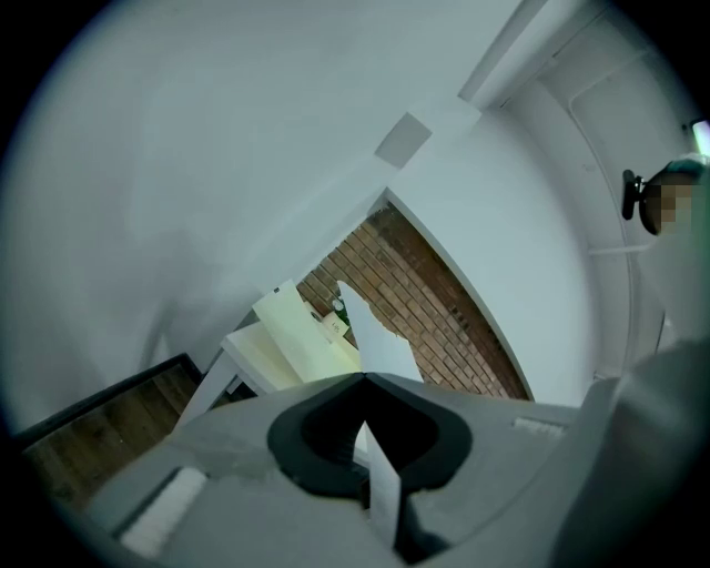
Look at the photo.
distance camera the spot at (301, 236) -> 63.4 cm
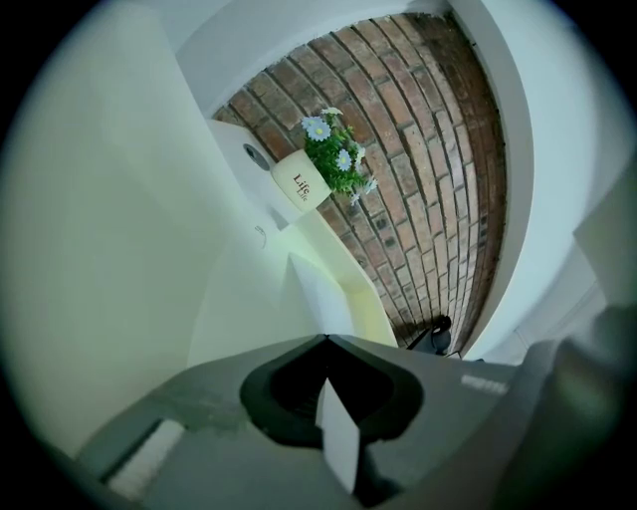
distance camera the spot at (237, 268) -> 10.7 cm
